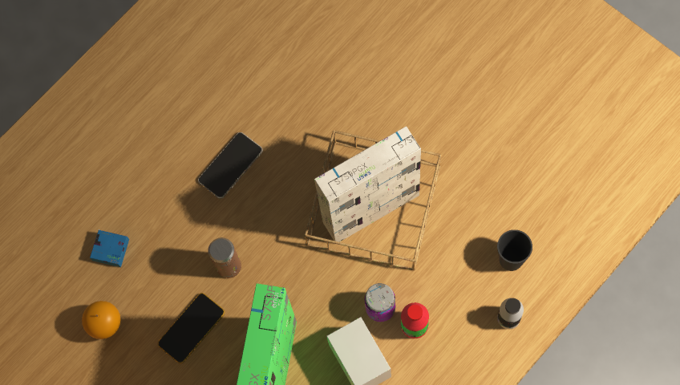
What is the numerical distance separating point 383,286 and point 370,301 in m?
0.042

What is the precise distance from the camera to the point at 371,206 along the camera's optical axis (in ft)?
9.054

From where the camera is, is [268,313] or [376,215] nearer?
[268,313]

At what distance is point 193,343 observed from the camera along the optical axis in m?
2.798

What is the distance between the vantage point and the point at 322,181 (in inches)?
101.92

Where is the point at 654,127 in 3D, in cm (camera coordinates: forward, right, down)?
(290.6, 67.5, -13.9)

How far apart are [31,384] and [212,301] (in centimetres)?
40.9

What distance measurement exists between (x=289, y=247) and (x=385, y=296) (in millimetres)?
260

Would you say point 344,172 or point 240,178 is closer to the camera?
point 344,172

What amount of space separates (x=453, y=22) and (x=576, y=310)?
698mm

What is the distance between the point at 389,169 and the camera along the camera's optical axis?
102.66 inches

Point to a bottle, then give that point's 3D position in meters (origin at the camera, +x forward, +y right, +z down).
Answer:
(510, 313), at (2.687, 0.338, 0.239)

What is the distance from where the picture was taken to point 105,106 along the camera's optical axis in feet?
9.773

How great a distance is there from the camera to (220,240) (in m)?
2.733

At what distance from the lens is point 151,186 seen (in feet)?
9.569

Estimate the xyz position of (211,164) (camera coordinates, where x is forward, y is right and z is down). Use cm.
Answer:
(291.7, -27.7, -6.0)

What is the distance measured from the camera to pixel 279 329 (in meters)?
2.541

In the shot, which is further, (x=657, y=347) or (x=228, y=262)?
(x=657, y=347)

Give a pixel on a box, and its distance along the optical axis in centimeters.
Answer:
(359, 354), 268.8 centimeters
